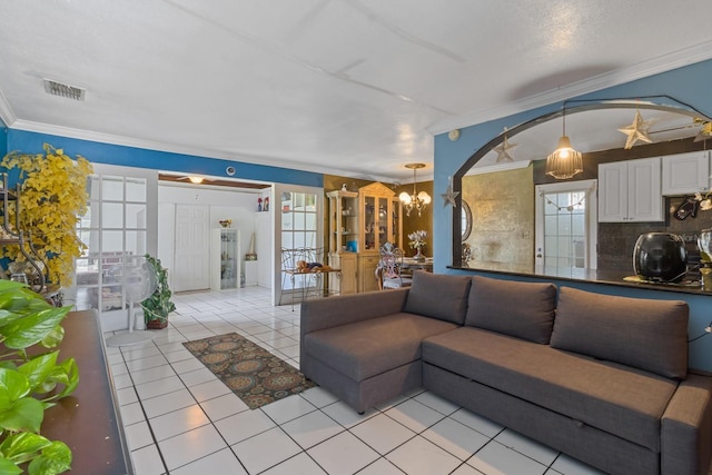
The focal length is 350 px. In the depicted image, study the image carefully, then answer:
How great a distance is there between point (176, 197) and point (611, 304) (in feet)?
23.4

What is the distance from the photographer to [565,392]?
1.79 m

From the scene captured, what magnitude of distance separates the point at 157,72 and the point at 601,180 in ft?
17.1

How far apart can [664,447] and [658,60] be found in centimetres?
232

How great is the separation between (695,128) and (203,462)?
556 cm

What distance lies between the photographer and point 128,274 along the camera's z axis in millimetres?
3738

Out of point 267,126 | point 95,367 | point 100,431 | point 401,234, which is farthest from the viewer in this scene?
point 401,234

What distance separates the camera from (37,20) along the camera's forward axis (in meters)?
1.90

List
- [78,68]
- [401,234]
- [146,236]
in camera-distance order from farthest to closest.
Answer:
[401,234] → [146,236] → [78,68]

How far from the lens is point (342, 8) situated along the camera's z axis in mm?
1796

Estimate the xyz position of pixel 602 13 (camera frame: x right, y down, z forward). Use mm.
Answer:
(1299, -1179, 1824)

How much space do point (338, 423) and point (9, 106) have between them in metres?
3.95

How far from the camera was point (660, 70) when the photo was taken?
7.63 feet

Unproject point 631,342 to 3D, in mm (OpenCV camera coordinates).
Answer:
(1580, 600, 1986)

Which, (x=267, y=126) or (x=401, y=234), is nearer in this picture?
(x=267, y=126)

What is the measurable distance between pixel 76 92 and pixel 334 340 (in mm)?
2911

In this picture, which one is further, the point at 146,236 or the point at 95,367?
the point at 146,236

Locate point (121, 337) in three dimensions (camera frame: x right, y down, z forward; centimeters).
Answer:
(-261, 111, 385)

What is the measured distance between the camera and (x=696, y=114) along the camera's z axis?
7.29 ft

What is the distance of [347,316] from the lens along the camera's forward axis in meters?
2.93

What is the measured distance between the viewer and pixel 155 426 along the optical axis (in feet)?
7.16

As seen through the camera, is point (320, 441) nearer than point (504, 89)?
Yes

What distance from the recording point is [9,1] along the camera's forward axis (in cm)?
175
